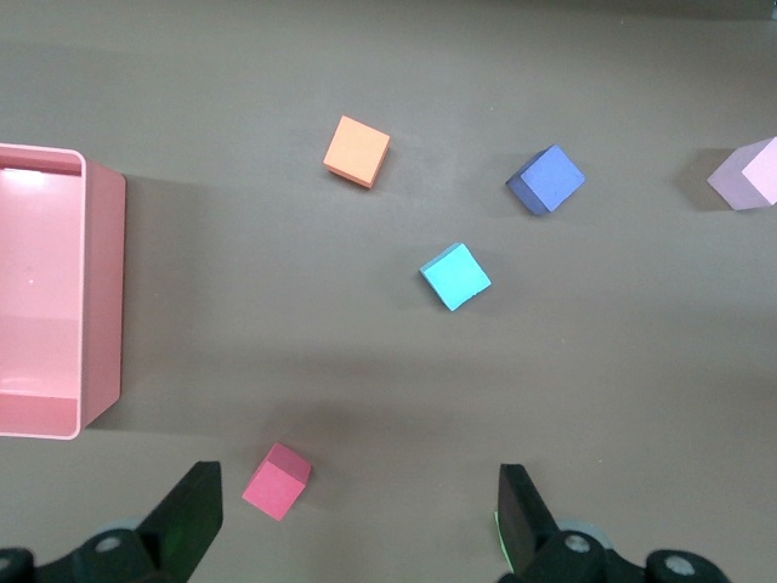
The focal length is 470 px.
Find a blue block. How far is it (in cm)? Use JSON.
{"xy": [454, 273], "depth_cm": 56.7}
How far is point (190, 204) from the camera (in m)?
0.60
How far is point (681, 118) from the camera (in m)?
0.62
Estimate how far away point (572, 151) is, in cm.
61.7
